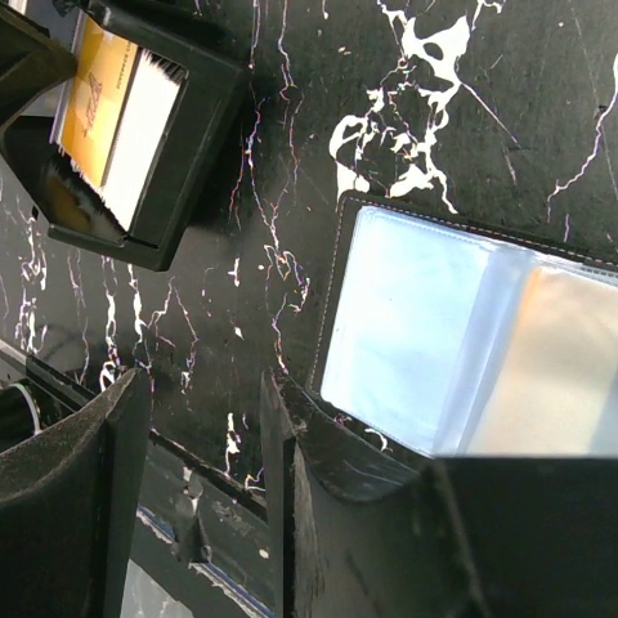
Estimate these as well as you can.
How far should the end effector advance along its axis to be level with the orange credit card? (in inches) Approximately 8.1 inches
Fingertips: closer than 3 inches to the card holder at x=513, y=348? Nope
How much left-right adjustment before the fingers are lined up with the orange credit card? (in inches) Left by 2.1 inches
